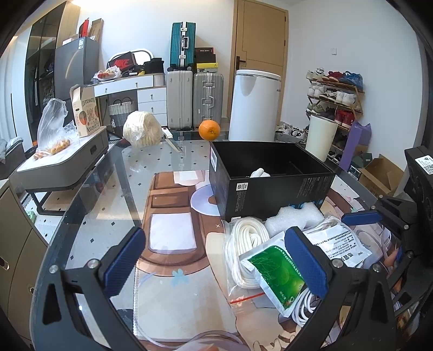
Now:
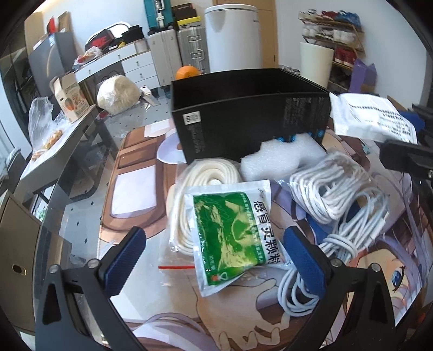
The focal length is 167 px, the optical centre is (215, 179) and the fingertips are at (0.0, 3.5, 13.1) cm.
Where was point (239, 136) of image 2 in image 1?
[267, 201]
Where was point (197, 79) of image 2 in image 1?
[232, 145]
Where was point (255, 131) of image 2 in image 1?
[277, 199]
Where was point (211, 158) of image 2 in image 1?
[246, 217]
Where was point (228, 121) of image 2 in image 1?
[264, 191]
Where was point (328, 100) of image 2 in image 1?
[331, 178]
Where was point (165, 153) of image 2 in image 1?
[198, 203]
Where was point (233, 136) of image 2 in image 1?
[264, 202]
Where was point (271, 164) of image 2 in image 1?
[287, 224]
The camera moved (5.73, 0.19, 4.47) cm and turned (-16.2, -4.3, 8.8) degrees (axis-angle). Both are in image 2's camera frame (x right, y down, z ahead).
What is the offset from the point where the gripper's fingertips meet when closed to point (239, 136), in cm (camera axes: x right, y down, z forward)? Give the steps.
In image 1: (267, 201)
Lens distortion: small
Corrected for the turn = (267, 201) rotated by (16.2, 4.3, -8.8) degrees = (281, 144)
Disparity in x = 281 - 239 = 42 px
Pixels from centre = 281 - 215 = 66 px
Depth = (focal length * move right - pixels from centre * move ahead) / disparity = (167 * 5.73 - 66 * 4.47) / 42 = (956.91 - 295.02) / 42 = 661.89 / 42 = 15.8 cm
Right of the camera ~ 2.4 cm
Down from the camera ~ -4.2 cm
From the fingertips = (right, down, depth) - fingertips = (2.4, -4.2, 15.8) - (0.0, 3.5, 13.1) = (2.4, -7.7, 2.7) cm
Between the fingers? no
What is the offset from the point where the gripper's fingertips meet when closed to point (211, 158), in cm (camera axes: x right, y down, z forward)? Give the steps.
In image 1: (246, 217)
Lens distortion: small
Corrected for the turn = (246, 217) rotated by (16.2, 4.3, -8.8) degrees = (260, 163)
Disparity in x = 260 - 211 = 49 px
Pixels from centre = 260 - 215 = 45 px
Depth = (focal length * move right - pixels from centre * move ahead) / disparity = (167 * 5.73 - 45 * 4.47) / 49 = (956.91 - 201.15) / 49 = 755.76 / 49 = 15.4 cm
Right of the camera = (x - centre x) * depth / focal length = (211 - 215) * 15.4 / 167 = -0.4 cm
Down from the camera = (y - centre y) * depth / focal length = (158 - 179) * 15.4 / 167 = -1.9 cm
From the fingertips = (right, down, depth) - fingertips = (-0.4, -1.9, 15.4) - (0.0, 3.5, 13.1) = (-0.4, -5.4, 2.3) cm
Between the fingers? no
